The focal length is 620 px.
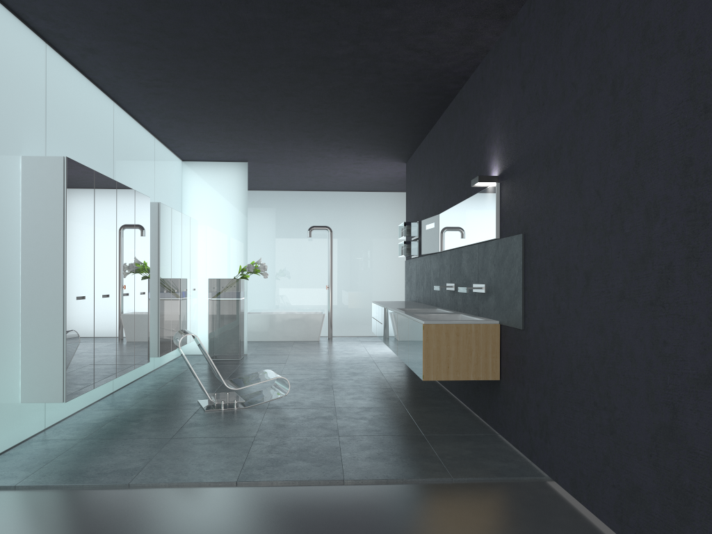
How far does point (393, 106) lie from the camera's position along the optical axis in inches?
324

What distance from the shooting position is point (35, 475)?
4596 mm

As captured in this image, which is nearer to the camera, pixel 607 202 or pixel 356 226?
pixel 607 202

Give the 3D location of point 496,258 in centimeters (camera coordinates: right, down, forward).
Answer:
(135, -21, 589)

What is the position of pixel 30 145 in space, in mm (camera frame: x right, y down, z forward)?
(-3009, -1245, 5694)

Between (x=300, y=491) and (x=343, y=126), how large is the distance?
20.6 feet

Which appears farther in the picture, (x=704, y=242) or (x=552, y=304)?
(x=552, y=304)

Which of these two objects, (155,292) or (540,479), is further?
(155,292)

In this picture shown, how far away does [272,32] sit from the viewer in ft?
18.9

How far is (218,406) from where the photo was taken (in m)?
7.06

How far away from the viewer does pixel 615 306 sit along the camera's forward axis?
3573mm

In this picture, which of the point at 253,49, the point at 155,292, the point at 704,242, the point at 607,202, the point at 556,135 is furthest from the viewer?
the point at 155,292

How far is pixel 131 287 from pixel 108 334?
3.19 feet

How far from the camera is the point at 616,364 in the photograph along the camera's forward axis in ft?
11.7

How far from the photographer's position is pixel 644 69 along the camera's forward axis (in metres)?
3.26

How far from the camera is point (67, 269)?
5572 millimetres

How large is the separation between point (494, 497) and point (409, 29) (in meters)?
4.11

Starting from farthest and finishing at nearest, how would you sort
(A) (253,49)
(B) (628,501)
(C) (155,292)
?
(C) (155,292)
(A) (253,49)
(B) (628,501)

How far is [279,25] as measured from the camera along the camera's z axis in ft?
18.4

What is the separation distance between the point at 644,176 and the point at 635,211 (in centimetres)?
20

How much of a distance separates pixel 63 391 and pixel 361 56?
435 cm

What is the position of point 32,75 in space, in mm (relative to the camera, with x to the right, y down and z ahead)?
(-3010, -1906, 5733)

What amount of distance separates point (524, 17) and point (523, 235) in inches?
71.9
